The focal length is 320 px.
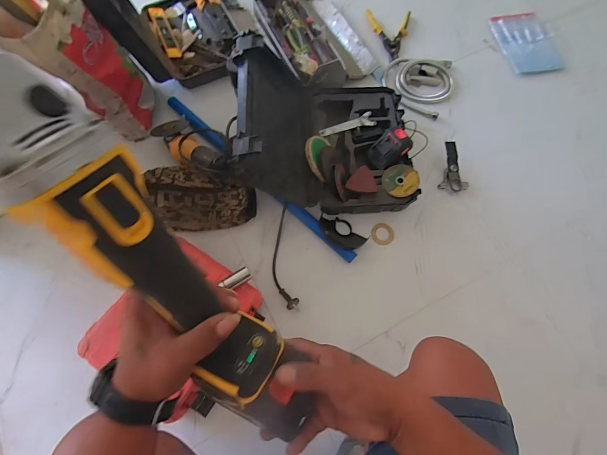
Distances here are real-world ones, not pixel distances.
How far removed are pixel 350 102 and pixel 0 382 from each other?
42.08 inches

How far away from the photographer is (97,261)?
0.698ft

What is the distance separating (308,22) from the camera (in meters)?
1.005

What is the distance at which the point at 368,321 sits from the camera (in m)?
0.771

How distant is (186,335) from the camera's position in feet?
0.842

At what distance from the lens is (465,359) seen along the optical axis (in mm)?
465

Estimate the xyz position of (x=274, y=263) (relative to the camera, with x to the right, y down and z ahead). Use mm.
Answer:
(-72, 91, 809)

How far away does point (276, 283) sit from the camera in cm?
79.0

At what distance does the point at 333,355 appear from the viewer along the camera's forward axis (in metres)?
0.332

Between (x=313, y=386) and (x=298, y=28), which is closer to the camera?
(x=313, y=386)

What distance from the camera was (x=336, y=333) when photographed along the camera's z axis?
74.9 centimetres

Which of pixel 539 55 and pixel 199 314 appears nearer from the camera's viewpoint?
pixel 199 314

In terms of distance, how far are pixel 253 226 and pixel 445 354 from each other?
53.4 cm

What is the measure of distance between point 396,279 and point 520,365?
371mm

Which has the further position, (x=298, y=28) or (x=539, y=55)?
(x=539, y=55)

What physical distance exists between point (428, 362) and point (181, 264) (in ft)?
1.288

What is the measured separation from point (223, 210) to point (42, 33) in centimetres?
46.0

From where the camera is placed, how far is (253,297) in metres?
0.703

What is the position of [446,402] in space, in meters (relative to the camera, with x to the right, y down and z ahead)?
(0.181, 0.221, 0.406)

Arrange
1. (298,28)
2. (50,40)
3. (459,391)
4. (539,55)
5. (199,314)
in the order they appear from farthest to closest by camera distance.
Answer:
(539,55) → (298,28) → (50,40) → (459,391) → (199,314)

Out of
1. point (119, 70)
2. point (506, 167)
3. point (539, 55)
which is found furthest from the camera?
point (539, 55)

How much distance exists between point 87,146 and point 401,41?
1144 millimetres

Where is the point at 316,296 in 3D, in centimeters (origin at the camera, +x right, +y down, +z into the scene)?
(3.2, 16.5, 77.5)
